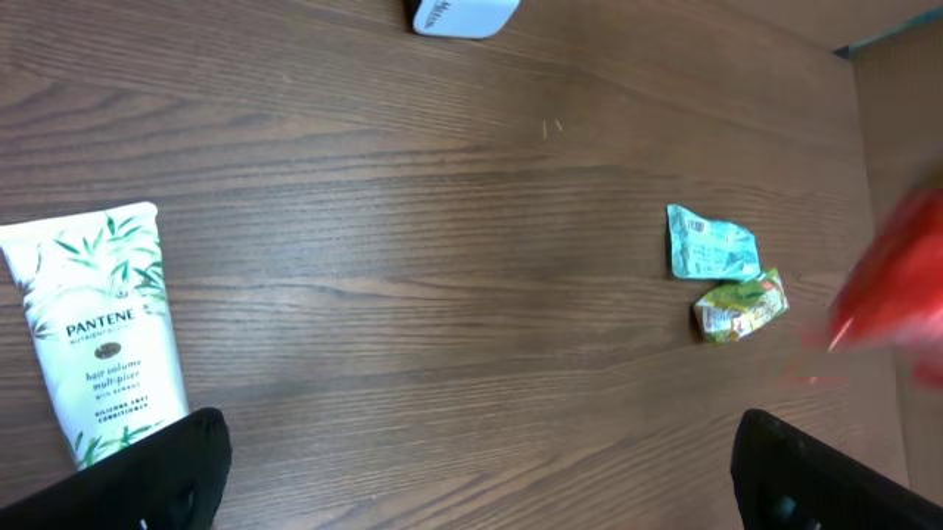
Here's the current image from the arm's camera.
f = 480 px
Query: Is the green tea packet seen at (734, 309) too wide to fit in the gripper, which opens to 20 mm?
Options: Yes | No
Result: Yes
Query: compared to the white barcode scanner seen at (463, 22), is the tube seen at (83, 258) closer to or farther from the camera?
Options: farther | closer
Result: closer
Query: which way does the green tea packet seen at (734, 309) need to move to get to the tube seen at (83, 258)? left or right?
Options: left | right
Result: left
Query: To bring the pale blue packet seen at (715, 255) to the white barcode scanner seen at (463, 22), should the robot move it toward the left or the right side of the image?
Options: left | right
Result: left
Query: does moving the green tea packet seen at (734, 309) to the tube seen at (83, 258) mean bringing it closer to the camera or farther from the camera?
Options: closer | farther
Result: closer
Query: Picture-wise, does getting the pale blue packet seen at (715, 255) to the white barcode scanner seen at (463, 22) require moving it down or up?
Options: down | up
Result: up
